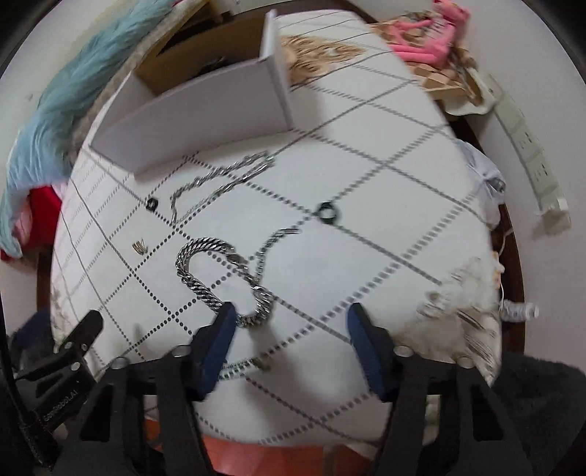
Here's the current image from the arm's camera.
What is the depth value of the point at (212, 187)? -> approx. 16.4 cm
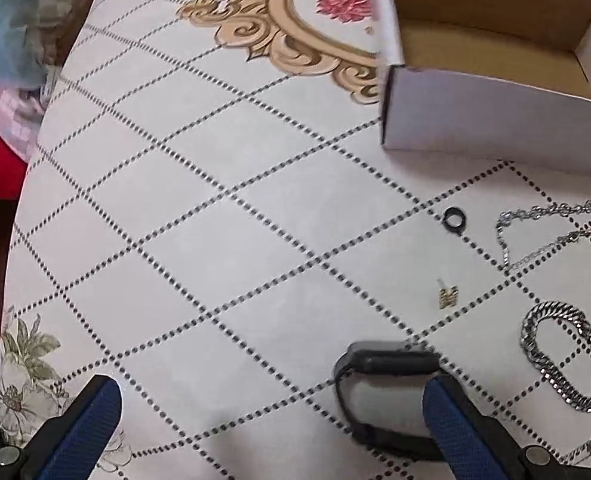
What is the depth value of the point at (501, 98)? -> approx. 14.0 cm
